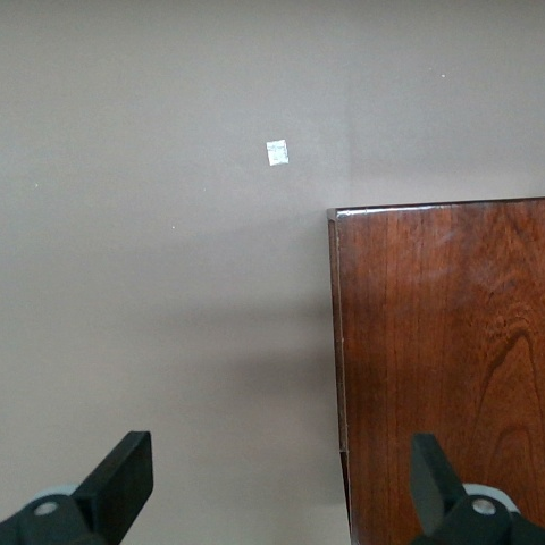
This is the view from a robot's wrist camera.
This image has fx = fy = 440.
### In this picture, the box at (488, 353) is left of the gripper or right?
right

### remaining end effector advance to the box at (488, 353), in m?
0.218m

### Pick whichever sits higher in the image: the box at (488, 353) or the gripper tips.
the box at (488, 353)

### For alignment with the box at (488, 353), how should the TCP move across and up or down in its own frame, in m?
right by 0.166m, down by 0.024m

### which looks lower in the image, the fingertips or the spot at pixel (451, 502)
the spot at pixel (451, 502)

